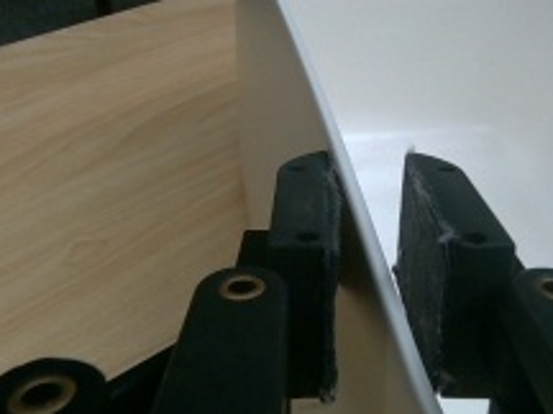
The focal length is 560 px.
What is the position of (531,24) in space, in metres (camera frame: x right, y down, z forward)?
(0.134, -0.096, 0.280)

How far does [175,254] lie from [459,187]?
194mm

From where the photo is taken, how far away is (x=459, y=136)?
0.313 m

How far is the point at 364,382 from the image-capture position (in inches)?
3.60

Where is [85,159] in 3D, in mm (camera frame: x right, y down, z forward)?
(-102, -26, 307)

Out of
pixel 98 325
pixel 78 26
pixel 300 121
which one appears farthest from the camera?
pixel 78 26

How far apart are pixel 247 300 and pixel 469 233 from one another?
32mm

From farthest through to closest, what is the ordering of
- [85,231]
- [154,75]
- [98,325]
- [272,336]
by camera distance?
[154,75] > [85,231] > [98,325] > [272,336]

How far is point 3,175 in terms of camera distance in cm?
29.7

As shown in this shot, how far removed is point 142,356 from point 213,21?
272mm

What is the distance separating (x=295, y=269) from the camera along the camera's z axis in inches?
3.04

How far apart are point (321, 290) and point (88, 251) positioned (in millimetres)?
208

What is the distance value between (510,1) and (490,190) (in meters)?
0.100

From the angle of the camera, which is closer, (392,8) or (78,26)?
(392,8)

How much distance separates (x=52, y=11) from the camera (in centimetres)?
157.8

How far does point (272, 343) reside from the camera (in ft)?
0.204

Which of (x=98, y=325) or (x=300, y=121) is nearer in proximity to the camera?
(x=300, y=121)

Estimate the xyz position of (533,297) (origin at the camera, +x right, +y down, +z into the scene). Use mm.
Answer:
(32, 11, 67)

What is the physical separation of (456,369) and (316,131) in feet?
0.188

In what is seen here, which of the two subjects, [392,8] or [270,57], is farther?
[392,8]

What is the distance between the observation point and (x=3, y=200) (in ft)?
0.934

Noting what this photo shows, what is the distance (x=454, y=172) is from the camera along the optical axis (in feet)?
0.305

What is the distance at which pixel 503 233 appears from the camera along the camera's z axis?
7.5cm
